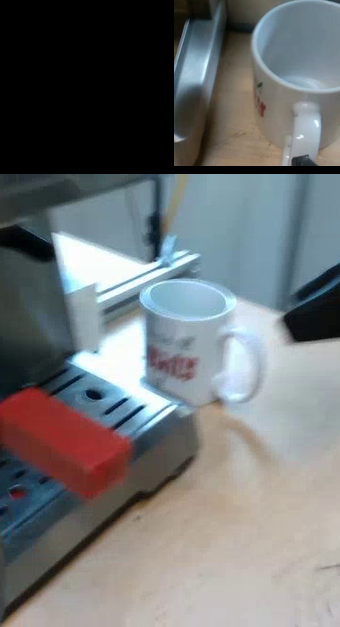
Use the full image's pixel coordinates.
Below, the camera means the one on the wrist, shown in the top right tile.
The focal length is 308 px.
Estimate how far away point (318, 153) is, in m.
0.27
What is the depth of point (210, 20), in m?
0.28
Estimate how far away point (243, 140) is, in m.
0.28
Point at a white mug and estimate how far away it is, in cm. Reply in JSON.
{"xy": [311, 64], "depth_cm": 27.3}
